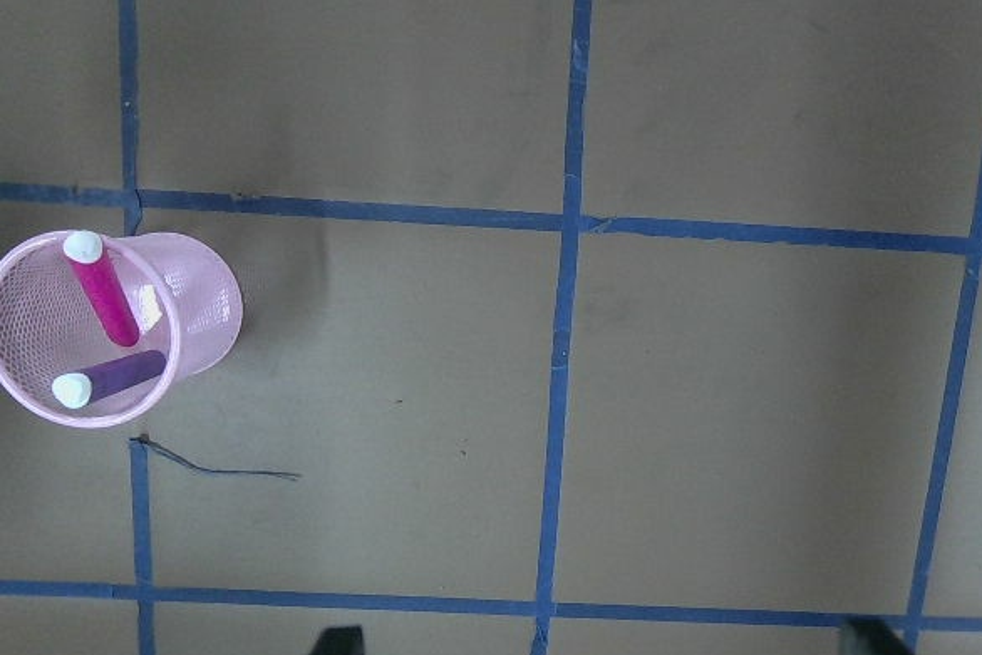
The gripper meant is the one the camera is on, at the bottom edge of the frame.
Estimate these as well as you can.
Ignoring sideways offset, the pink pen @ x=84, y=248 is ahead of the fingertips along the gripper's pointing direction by 171 millimeters.
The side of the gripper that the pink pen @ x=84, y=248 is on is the left.
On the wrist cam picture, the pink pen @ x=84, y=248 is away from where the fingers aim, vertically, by 89 millimeters up.
